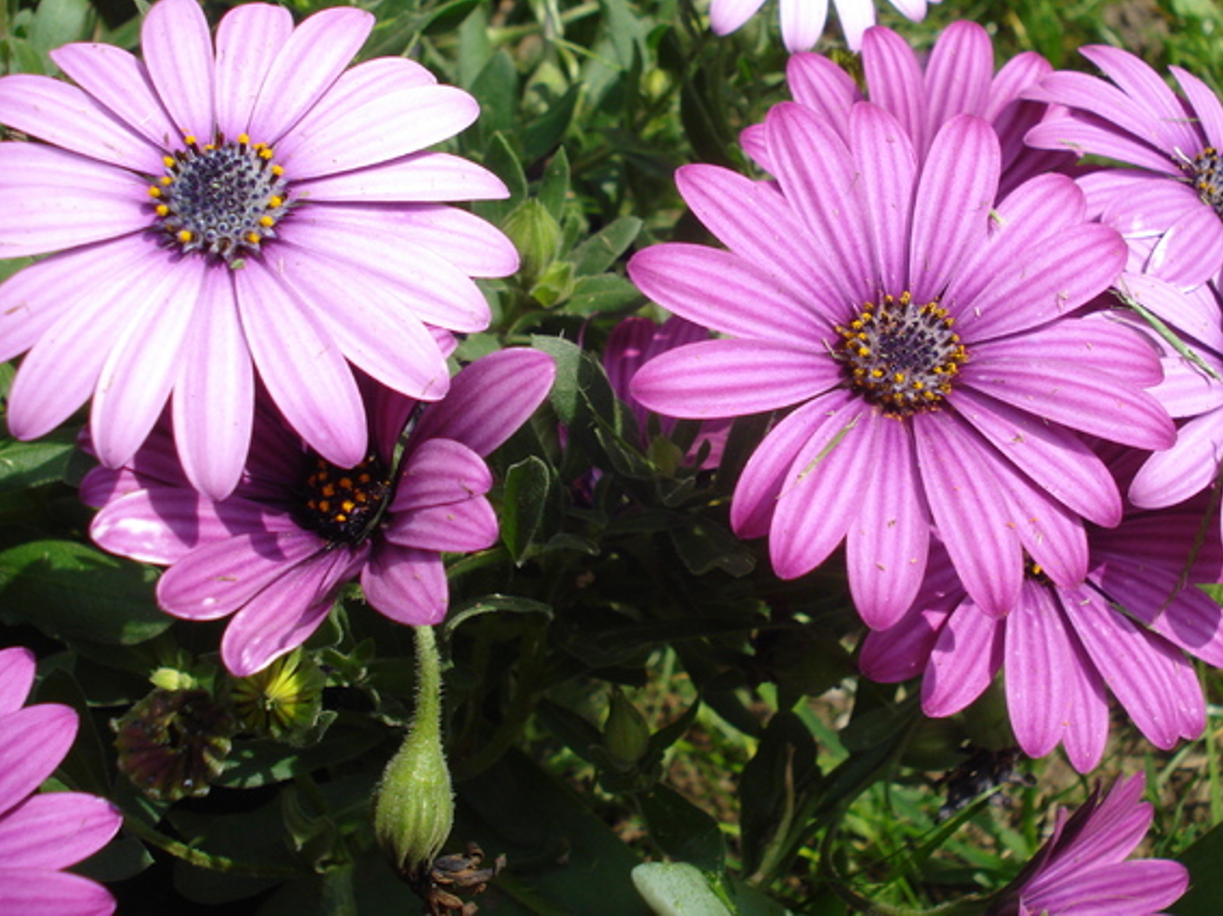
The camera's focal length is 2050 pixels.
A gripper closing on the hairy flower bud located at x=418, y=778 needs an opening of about 0.8 centimeters.
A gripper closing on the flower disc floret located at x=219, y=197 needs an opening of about 1.5 centimeters.
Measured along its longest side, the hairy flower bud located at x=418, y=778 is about 2.8 centimeters.
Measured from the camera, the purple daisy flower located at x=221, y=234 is 22.9 centimeters away.
